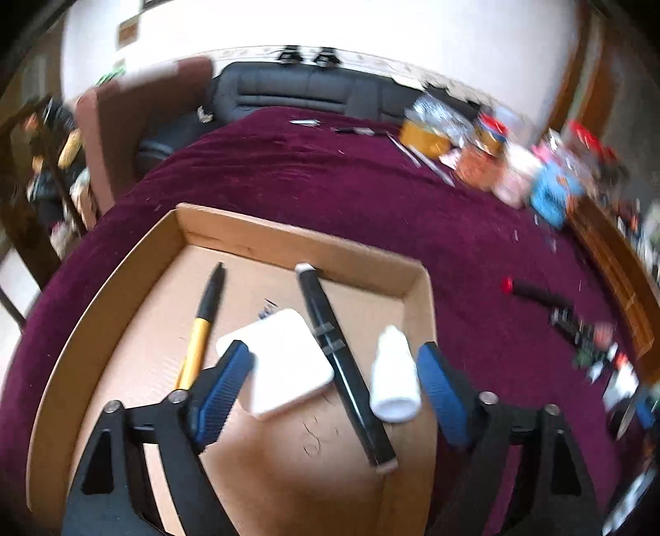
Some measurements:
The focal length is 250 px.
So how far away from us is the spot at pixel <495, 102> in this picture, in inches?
42.6in.
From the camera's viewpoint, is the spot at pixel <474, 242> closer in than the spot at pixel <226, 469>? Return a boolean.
False
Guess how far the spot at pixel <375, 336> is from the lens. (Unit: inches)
6.4in.
